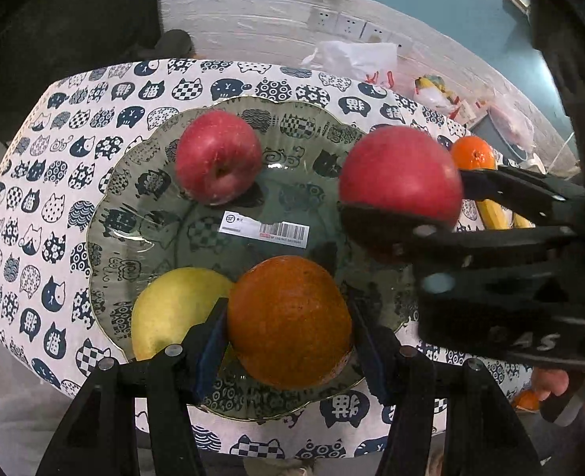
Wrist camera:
What is the depth value of the spot at pixel 382,245, in metres?
0.091
Distance to the spot at pixel 399,57 exceeds distance to the spot at pixel 117,160 by how much, in metres?
0.376
Estimate how far the spot at pixel 300,446 lies from the spot at pixel 415,135 in the physical scene. In metres, please.
0.216
How far off is the spot at pixel 415,135 from whoever took this picture, in metres?
0.103
How far is the spot at pixel 337,163 from where the picture was taken, in metres?
0.231
Depth of the spot at pixel 300,446 from the viewer, in metres?
0.133
If I drew a straight line from the spot at pixel 382,245 to the spot at pixel 117,160, how long would it be, in metres?
0.276
